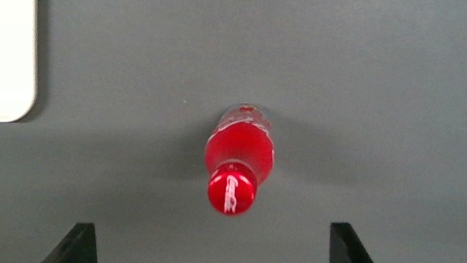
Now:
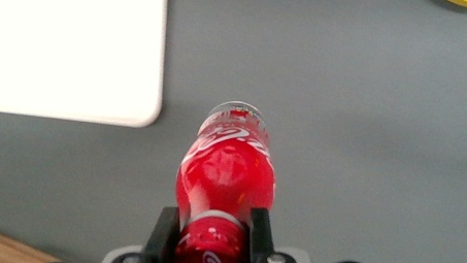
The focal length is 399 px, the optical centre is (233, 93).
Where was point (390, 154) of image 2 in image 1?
[337, 146]
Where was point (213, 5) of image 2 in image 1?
out of view
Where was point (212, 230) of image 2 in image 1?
moved
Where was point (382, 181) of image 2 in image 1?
[331, 182]
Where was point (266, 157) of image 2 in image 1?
moved
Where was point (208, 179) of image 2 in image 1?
moved
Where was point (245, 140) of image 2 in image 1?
moved
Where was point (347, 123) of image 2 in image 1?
[280, 107]
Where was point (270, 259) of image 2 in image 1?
on the gripper
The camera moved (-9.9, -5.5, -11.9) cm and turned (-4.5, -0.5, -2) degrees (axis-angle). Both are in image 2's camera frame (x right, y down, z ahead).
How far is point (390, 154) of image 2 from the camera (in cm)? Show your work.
Match in image 1: (337, 146)
Lens distortion: small
With the camera's turn undone = (337, 146) rotated by (4.5, 0.5, 2) degrees = (339, 118)
Disparity in x = 339 - 390 = -51 px
Pixels from centre = 339 - 233 = 106 px
Depth = (focal length × move right - pixels from centre × move ahead) / disparity = (399 × (-9.9) - 106 × (-11.9)) / (-51) = (-3950.1 - (-1261.4)) / (-51) = -2688.7 / (-51) = 52.7 cm
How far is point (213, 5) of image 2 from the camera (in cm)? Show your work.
Match in image 1: out of view, so can't triangulate
Depth by eye ≈ 50.3 cm
